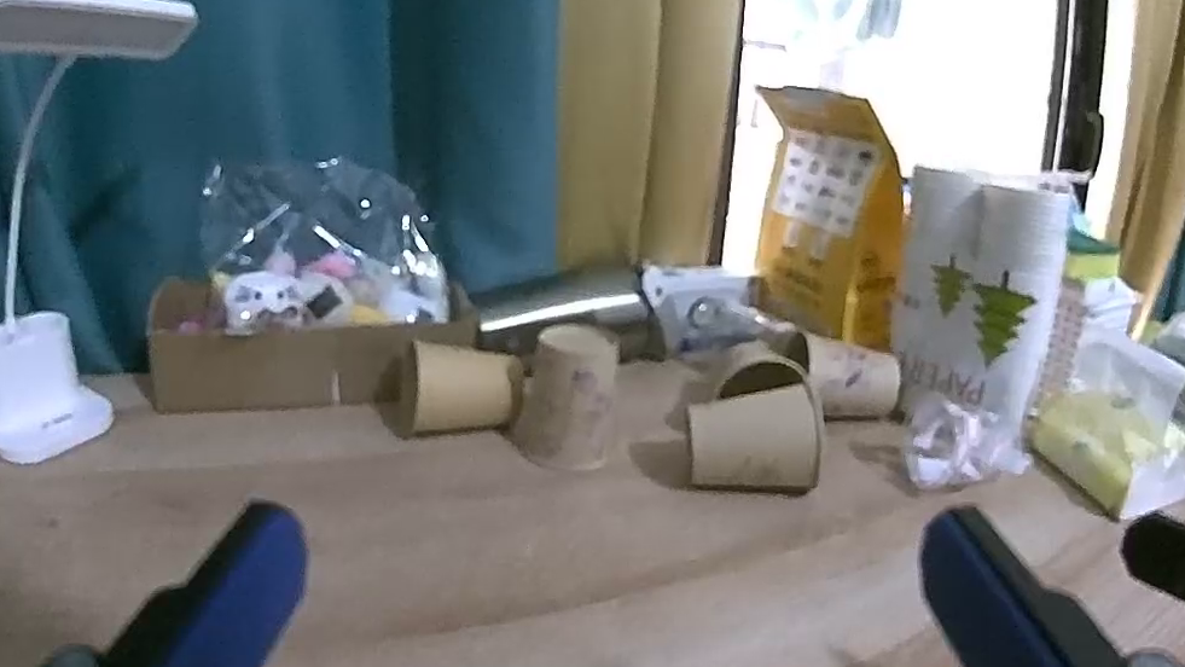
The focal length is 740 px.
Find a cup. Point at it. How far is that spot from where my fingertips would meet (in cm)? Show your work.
Where the fingertips would meet: pixel (607, 502), depth ≈ 13.1 cm
Cup: pixel (765, 438), depth ≈ 46.5 cm
Ahead = object depth - fingertip depth = 46.5 - 13.1 = 33.4 cm
Right of the fingertips ≈ 10.1 cm
Down from the fingertips ≈ 4.8 cm
Distance = √(ahead² + right² + down²) = √(33.4² + 10.1² + 4.8²) = 35.2 cm
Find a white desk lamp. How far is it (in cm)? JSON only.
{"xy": [33, 404], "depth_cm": 41.8}
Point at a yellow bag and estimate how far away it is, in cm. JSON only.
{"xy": [831, 214], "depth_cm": 63.1}
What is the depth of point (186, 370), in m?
0.490
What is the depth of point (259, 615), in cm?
9.1
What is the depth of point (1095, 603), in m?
0.358
